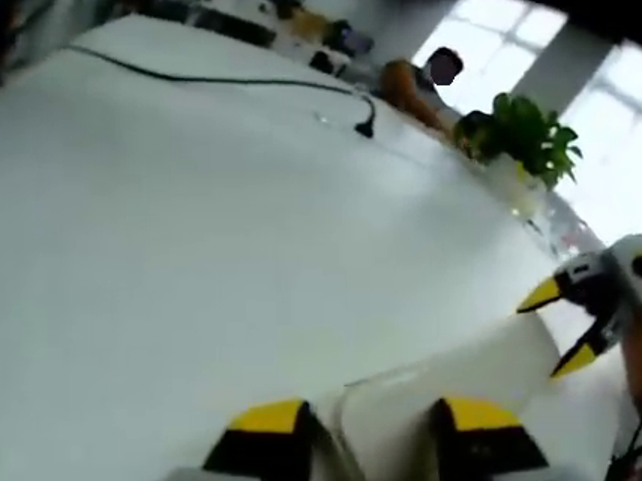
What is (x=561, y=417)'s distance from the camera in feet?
0.601

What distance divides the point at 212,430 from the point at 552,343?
29.5cm

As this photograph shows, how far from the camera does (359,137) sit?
0.498m

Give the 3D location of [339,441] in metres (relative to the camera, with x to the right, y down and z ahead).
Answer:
(0.004, 0.065, 0.087)

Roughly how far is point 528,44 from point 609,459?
3.634m

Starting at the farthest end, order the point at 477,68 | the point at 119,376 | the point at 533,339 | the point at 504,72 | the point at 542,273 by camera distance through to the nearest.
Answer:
the point at 477,68 > the point at 504,72 > the point at 542,273 > the point at 533,339 > the point at 119,376

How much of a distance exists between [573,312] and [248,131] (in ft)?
2.027

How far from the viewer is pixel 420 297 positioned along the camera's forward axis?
22.7 centimetres

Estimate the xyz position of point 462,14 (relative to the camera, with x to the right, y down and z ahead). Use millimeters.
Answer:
(1667, -3049, 3025)

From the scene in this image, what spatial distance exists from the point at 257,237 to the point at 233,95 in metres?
0.274

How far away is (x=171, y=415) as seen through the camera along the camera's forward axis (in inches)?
3.64

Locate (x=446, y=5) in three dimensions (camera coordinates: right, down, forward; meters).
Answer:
(1.548, -3.386, 3.247)

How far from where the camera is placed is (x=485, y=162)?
0.959 metres

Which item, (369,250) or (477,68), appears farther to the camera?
(477,68)

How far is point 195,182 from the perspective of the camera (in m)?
0.203

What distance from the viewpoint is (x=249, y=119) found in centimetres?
33.4

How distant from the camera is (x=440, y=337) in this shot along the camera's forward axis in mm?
199

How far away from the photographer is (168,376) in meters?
0.103

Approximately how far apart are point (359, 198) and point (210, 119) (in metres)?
0.173

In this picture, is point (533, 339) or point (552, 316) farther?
point (552, 316)

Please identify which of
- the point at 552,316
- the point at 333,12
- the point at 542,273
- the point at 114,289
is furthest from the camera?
the point at 333,12

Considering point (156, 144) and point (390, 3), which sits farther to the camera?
point (390, 3)

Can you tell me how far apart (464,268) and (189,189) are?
0.273 metres
